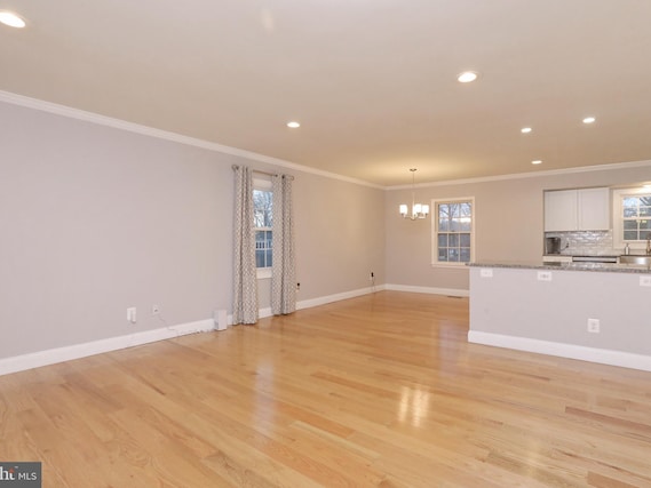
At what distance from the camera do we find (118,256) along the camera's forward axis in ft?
13.5

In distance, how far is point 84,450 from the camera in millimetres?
2148

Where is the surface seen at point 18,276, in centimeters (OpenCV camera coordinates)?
(-283, 30, 344)

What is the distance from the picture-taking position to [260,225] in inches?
229

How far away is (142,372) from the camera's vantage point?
11.2 ft

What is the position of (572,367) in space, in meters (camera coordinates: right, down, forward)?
(2.37, 1.18, 3.52)

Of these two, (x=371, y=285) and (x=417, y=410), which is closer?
(x=417, y=410)

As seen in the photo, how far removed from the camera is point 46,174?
142 inches

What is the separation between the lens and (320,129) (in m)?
4.33

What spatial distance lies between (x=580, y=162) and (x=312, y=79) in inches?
208

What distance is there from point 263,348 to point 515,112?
365cm

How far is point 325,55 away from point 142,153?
9.01 ft

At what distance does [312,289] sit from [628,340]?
14.6ft

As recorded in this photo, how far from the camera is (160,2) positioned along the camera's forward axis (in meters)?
2.07

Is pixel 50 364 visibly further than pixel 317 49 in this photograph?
Yes

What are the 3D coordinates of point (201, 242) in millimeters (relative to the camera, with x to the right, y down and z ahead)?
(-1642, -16, 4923)

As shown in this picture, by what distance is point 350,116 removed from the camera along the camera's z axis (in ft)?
12.7

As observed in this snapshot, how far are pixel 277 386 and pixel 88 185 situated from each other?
2866 millimetres

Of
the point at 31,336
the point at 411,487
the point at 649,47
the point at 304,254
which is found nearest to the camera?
the point at 411,487

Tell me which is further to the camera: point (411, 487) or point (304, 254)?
point (304, 254)

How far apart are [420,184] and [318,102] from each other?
519 cm

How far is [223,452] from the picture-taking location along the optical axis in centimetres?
213

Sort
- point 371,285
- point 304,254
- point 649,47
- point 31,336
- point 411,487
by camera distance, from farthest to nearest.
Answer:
point 371,285 > point 304,254 > point 31,336 > point 649,47 > point 411,487
